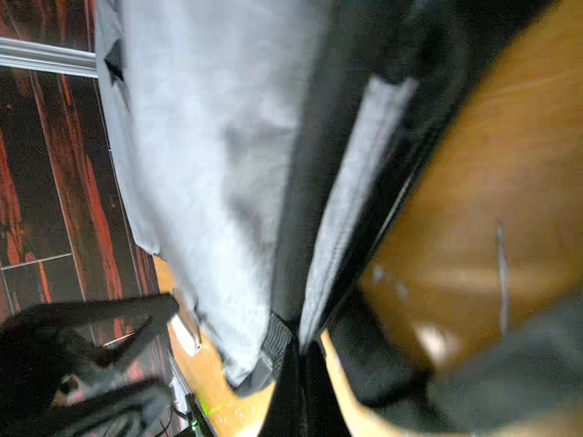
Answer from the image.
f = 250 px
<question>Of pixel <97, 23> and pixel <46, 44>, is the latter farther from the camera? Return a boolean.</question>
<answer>true</answer>
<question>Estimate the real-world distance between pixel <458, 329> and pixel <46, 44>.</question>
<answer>34.1 in</answer>
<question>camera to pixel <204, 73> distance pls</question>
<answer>3.6 in</answer>
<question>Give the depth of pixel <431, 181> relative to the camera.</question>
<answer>3.2 in</answer>
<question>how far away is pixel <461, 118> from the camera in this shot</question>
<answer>2.8 in</answer>
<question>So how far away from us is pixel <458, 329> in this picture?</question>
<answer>3.3 in</answer>
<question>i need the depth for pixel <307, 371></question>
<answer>3.1 in</answer>
